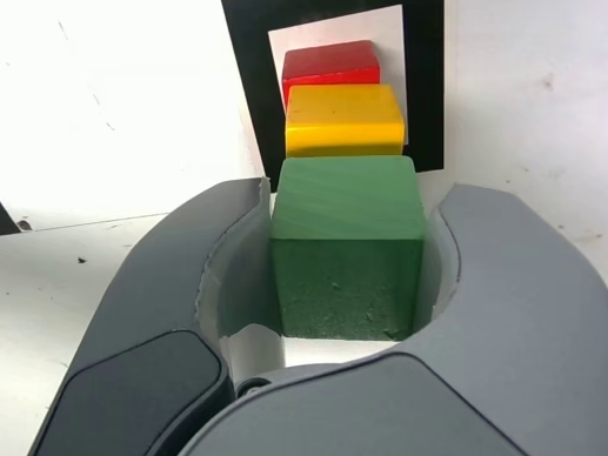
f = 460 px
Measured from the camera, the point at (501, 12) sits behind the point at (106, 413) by 5.7 inches.
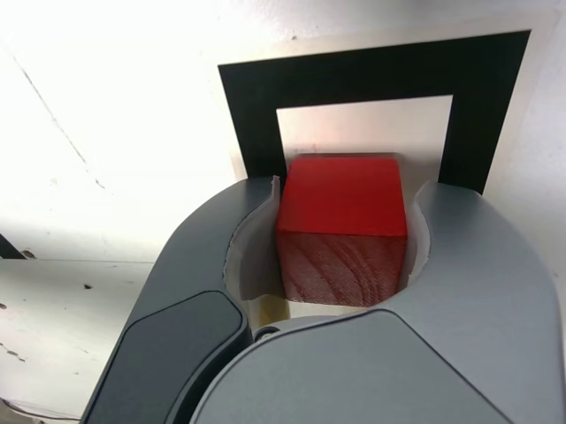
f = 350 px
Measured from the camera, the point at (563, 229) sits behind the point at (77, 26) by 1.1 inches.
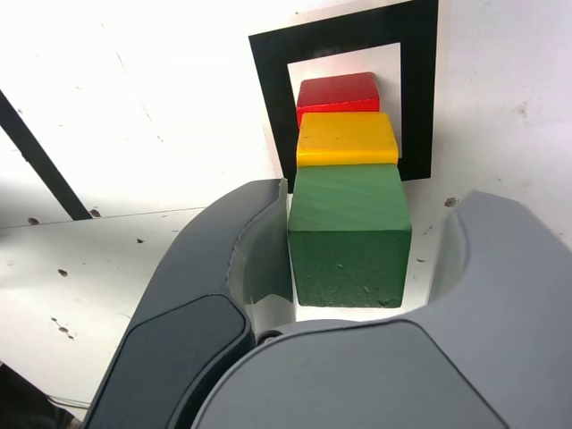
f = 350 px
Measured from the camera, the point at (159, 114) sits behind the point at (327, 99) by 2.0 inches.
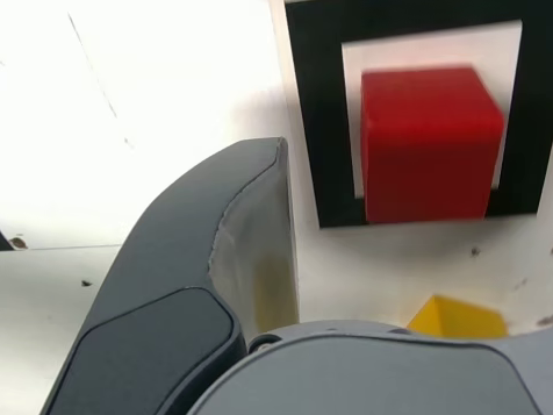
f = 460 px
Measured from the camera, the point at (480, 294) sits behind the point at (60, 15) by 2.9 inches.
